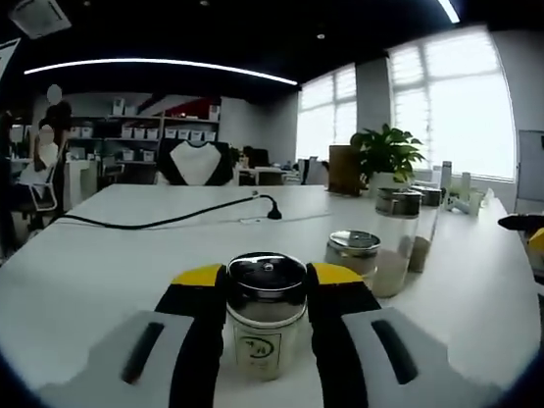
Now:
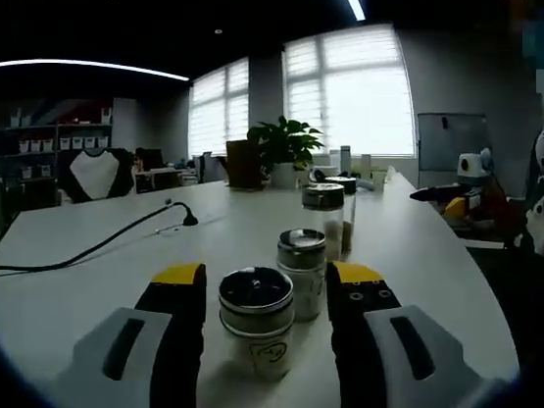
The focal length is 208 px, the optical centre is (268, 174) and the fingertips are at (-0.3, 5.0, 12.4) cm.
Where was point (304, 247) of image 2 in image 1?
[352, 249]
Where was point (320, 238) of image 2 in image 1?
[372, 243]
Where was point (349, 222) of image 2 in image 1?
[426, 239]
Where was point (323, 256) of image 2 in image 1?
[374, 264]
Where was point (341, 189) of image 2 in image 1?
[418, 196]
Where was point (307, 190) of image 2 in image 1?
[381, 193]
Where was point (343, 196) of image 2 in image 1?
[419, 205]
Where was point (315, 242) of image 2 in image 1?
[366, 246]
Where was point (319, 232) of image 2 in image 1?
[372, 236]
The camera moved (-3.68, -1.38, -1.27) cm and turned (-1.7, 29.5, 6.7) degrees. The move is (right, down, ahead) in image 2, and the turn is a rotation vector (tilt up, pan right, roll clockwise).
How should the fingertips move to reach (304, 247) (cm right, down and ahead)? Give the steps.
Match in image 1: (352, 249)
Lens distortion: too large to triangulate
Depth ≈ 16.1 cm
Right of the camera ≈ 2.9 cm
Down from the camera ≈ 6.0 cm
Offset = (right, down, depth) - fingertips = (2.9, 6.0, 16.1) - (-0.3, 5.0, 12.4) = (3.2, 1.0, 3.7) cm
Would the fingertips close on that exact spot? no
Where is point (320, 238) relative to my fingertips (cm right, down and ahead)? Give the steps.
Match in image 1: (372, 243)
Lens distortion: too large to triangulate
Depth ≈ 17.2 cm
Right of the camera ≈ 4.5 cm
Down from the camera ≈ 5.7 cm
Offset = (right, down, depth) - fingertips = (4.5, 5.7, 17.2) - (-0.3, 5.0, 12.4) = (4.8, 0.7, 4.8) cm
Would the fingertips close on that exact spot? no
